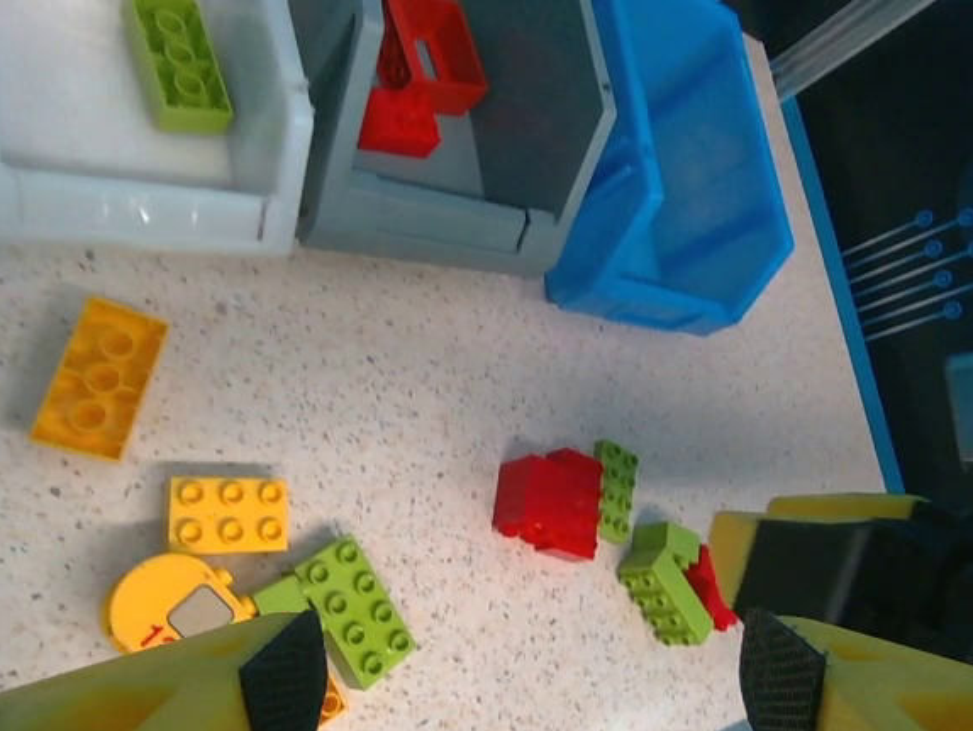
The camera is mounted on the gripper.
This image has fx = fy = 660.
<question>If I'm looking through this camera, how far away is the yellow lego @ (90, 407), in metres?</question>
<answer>0.255 metres</answer>
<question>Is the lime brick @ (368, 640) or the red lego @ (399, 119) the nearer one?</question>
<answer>the lime brick</answer>
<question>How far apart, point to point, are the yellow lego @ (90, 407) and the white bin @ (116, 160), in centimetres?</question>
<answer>12.7 centimetres</answer>
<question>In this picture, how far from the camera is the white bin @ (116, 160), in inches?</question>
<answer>12.0 inches</answer>
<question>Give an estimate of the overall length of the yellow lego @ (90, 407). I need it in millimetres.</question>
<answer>61 millimetres</answer>
